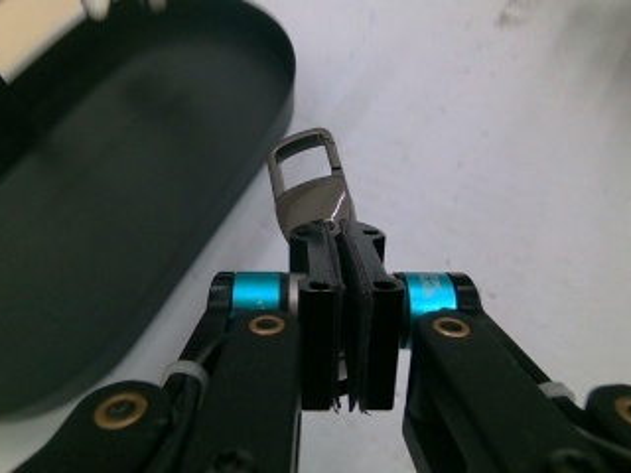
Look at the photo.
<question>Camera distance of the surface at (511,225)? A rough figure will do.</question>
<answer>About 0.26 m.</answer>
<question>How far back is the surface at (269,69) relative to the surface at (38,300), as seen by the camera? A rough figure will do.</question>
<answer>My estimate is 0.08 m.</answer>
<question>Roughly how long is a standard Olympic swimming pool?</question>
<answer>50 metres</answer>
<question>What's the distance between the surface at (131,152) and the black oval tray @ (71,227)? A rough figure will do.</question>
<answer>Approximately 0.06 m.</answer>
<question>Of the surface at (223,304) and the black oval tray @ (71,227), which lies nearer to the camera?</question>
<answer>the surface at (223,304)</answer>
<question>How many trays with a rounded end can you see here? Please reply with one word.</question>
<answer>One</answer>
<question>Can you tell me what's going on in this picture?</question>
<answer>A black robotic gripper with bright blue parts is holding a shiny metal clip-like object over a pale surface, next to a dark tray with a rounded end.</answer>
